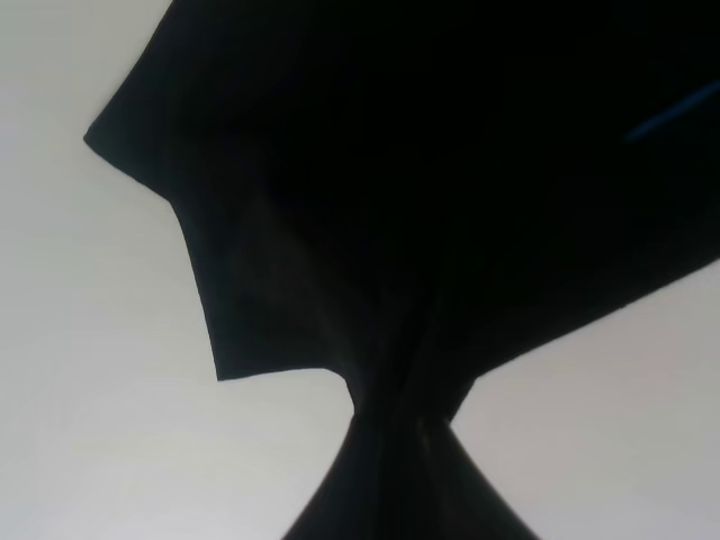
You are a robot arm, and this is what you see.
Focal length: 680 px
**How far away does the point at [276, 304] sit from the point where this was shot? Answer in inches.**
11.7 inches.

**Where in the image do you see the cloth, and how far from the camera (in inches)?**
[371, 226], 11.3 inches

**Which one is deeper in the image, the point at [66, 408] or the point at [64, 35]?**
The point at [66, 408].

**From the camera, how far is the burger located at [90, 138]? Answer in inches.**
I can't find the burger in this picture.

